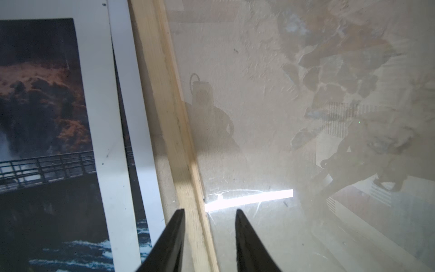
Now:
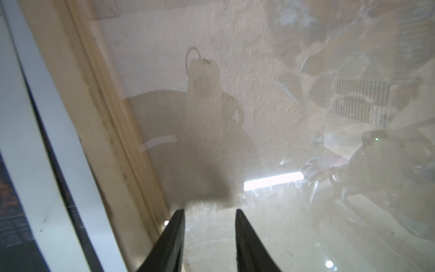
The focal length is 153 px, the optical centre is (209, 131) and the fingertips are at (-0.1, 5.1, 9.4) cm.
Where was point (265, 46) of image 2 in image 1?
[275, 44]
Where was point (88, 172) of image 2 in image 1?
[145, 121]
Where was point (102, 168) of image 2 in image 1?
[164, 112]
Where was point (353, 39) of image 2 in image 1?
[333, 46]
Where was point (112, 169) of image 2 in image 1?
[171, 114]
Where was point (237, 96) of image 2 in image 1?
[254, 77]
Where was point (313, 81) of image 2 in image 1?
[306, 72]
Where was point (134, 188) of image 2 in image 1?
[183, 131]
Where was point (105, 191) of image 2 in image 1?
[163, 130]
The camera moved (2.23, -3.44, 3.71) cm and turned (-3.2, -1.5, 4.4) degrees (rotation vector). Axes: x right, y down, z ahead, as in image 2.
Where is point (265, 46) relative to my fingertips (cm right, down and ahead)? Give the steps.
Same point in image 1: (275, 44)
Lens distortion: small, but non-square pixels can throw off triangulation
Depth ≈ 8.4 cm
Right of the camera ≈ 3.1 cm
Down from the camera ≈ -4.4 cm
From the fingertips = (right, down, depth) − fingertips = (3.1, -4.4, 8.4) − (-0.1, 5.1, 9.4) = (3.2, -9.5, -1.0) cm
Between the fingers? no
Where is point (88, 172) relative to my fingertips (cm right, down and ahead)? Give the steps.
Same point in image 1: (145, 121)
Lens distortion: small
Without the rotation = (145, 121) rotated by (3.2, 1.5, -4.4) degrees = (148, 117)
Parallax in x = 148 − 88 = 60 px
Pixels from centre = 148 − 209 = -61 px
Depth = (focal length × move right − pixels from centre × move ahead) ÷ parallax = (153 × 2.23 − (-61) × 3.71) ÷ 60 = (341.19 − (-226.31)) ÷ 60 = 567.5 ÷ 60 = 9.5 cm
Right of the camera = (x − centre x) × depth ÷ focal length = (88 − 209) × 9.5 ÷ 153 = -7.5 cm
Down from the camera = (y − centre y) × depth ÷ focal length = (172 − 131) × 9.5 ÷ 153 = 2.5 cm
From the fingertips = (right, down, depth) − fingertips = (-7.5, 2.5, 9.5) − (-0.1, 5.1, 9.4) = (-7.4, -2.6, 0.1) cm
Between the fingers? no
